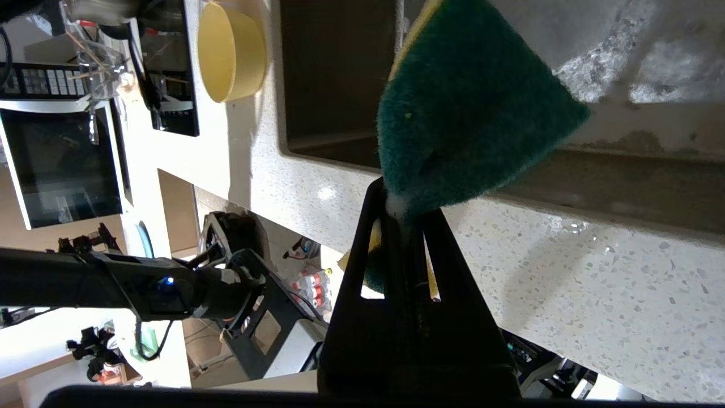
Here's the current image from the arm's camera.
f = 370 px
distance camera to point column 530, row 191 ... 26.3 cm
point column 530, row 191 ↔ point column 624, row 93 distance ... 19.1 cm
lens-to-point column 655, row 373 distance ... 20.7 cm
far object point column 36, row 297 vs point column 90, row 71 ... point column 90, row 71
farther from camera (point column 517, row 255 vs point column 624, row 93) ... point column 624, row 93
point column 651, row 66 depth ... 33.7 cm
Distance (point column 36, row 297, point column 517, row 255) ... 51.4 cm
